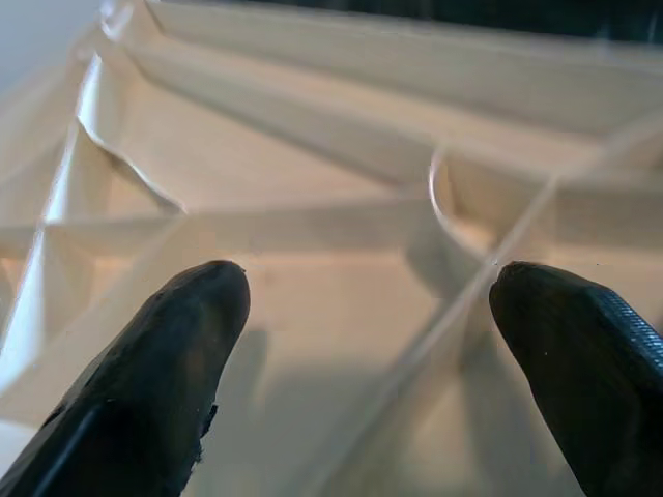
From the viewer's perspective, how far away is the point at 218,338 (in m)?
0.084

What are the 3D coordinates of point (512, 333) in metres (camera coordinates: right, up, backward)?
(0.041, -0.020, -0.096)

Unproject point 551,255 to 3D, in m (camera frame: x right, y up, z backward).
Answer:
(0.061, -0.002, -0.118)

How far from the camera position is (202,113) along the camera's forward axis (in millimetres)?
247

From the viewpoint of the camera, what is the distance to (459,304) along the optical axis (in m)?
0.102

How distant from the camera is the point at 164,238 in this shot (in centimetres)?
16.6

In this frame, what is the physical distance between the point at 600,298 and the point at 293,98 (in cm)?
16.2

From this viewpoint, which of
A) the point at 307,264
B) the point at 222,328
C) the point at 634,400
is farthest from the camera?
the point at 307,264

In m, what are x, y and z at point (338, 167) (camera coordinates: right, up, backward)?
(0.002, 0.034, -0.177)

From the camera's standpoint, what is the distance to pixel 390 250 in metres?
0.139

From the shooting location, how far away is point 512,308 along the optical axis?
0.094m

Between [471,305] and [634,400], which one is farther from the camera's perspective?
[471,305]

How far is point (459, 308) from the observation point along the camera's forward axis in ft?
0.335

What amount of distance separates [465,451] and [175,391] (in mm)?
70

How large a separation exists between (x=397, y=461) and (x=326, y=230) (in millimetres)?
77

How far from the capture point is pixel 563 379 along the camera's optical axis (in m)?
0.075

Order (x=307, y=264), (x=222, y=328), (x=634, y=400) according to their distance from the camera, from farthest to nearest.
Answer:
1. (x=307, y=264)
2. (x=222, y=328)
3. (x=634, y=400)

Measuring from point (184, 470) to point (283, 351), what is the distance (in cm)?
6.9

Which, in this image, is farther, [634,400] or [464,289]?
[464,289]

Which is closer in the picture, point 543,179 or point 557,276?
point 557,276

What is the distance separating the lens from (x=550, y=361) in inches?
3.13

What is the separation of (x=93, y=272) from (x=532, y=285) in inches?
7.33

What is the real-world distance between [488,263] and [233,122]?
0.558 feet
